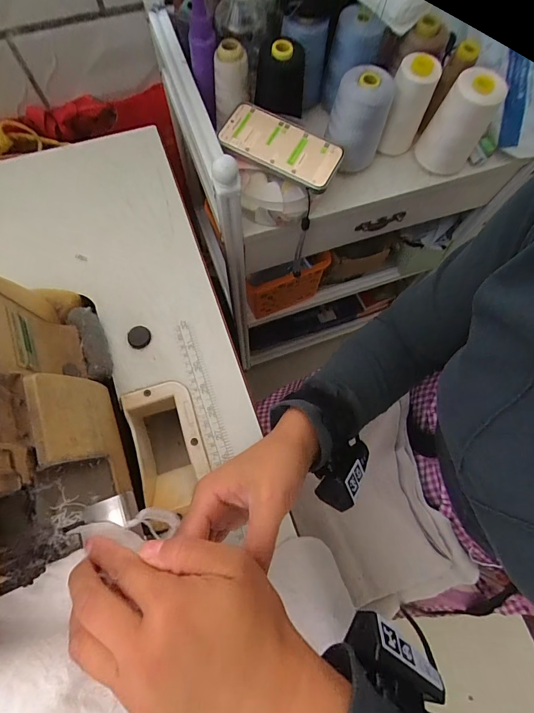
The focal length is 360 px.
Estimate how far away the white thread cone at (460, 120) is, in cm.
47.2
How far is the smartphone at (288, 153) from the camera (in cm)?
44.9
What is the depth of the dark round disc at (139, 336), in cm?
39.5
